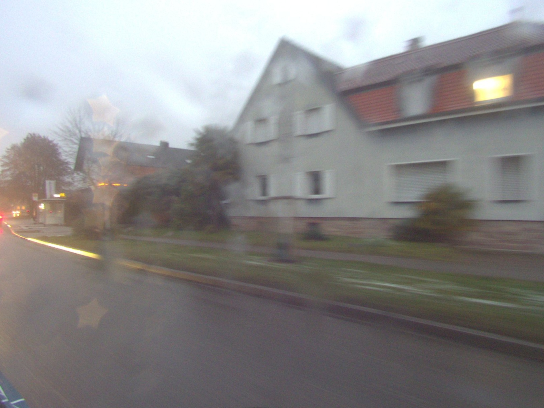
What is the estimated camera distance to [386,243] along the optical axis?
37.7 ft

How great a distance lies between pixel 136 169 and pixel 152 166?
2.33m

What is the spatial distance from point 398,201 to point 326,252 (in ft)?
13.4

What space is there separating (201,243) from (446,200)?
9738mm

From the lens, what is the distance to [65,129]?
31629 mm

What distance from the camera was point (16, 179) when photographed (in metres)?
63.9

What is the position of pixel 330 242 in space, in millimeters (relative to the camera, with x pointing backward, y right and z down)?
(-13126, 2228, 1443)

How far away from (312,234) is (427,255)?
4568mm

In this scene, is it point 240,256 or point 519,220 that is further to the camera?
point 519,220

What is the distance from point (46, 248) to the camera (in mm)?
14687

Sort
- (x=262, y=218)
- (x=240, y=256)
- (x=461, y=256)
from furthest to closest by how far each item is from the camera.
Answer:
(x=262, y=218) → (x=461, y=256) → (x=240, y=256)

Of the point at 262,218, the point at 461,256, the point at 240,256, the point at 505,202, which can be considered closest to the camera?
the point at 240,256

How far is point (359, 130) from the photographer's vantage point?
14226mm

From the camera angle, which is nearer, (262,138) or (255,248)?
(255,248)

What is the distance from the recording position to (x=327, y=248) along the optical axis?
11906 millimetres

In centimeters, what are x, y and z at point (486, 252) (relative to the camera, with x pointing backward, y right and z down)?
(-1142, 702, 156)

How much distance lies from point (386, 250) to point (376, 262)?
1033 mm

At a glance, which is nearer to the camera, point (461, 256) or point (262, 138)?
point (461, 256)

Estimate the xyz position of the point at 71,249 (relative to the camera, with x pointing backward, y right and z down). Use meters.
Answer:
(-12.84, -7.76, 1.72)

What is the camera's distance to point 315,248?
11.9m

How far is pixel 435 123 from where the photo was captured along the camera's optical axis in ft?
41.0

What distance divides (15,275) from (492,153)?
14.3 meters

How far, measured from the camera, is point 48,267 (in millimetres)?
9298
